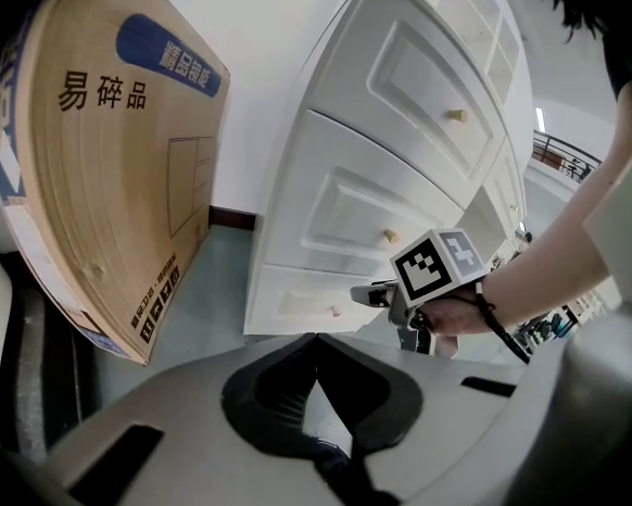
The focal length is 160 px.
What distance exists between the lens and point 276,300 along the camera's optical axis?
0.332m

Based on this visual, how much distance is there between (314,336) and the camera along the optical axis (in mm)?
100

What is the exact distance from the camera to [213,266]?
0.563 m

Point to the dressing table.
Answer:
[401,96]

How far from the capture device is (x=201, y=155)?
41.4 cm

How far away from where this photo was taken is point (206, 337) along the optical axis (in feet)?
1.210

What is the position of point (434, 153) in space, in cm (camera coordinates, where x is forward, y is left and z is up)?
(19.9, -18.3, 15.4)

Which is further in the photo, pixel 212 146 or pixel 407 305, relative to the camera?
pixel 212 146

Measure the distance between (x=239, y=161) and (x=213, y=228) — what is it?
1.147 feet

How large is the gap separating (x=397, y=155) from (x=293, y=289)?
28.6 cm

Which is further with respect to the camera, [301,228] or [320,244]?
[320,244]

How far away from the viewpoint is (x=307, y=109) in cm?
14.3

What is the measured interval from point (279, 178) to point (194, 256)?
1.896ft

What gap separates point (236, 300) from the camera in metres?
0.497

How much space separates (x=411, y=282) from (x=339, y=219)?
5.06 inches

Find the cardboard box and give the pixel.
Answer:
(108, 182)

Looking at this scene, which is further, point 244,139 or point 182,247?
point 244,139

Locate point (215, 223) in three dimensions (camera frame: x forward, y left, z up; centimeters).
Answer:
(76.4, 51.9, 15.6)

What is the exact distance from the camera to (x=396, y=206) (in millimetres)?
245
